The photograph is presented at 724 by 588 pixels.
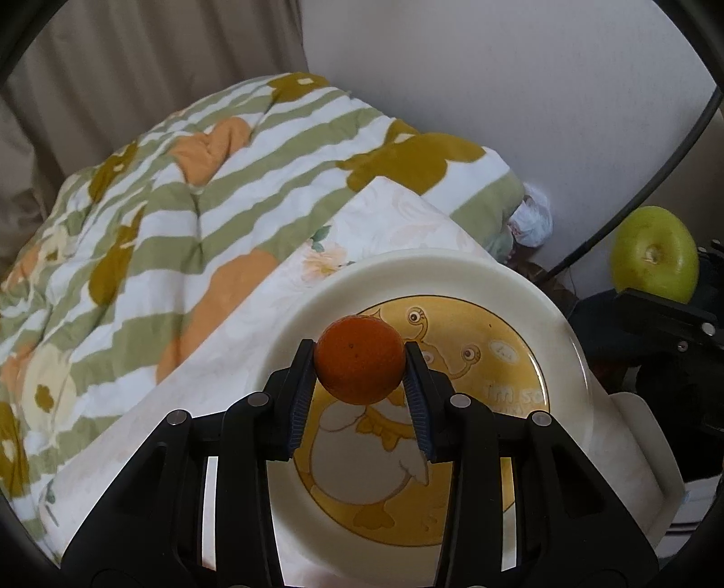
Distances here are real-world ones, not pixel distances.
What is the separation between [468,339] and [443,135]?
1.176 ft

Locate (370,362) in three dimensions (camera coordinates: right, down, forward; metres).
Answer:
(0.004, 0.030, 0.097)

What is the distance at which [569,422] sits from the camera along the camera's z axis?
0.118 metres

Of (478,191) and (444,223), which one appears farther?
(478,191)

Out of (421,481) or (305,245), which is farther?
(305,245)

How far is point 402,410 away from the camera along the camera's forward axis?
0.145 m

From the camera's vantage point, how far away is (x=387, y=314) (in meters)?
0.172

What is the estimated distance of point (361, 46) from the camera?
639 mm

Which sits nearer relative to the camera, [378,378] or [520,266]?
[378,378]

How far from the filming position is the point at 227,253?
413mm

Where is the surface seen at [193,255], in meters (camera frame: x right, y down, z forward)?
(-0.284, -0.037, 0.417)

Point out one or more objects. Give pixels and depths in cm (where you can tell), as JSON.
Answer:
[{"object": "small orange tangerine", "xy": [360, 360], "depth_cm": 9.7}, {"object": "apple", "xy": [655, 260]}, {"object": "cream plate", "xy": [453, 272], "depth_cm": 16.2}, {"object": "white floral cloth", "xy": [398, 213], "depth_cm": 20.7}]

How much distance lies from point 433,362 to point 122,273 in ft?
1.720

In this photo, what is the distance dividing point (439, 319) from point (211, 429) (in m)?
0.142

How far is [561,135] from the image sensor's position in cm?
41.0

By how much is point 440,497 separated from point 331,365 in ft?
0.372

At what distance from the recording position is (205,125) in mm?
623

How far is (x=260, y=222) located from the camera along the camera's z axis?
424 mm
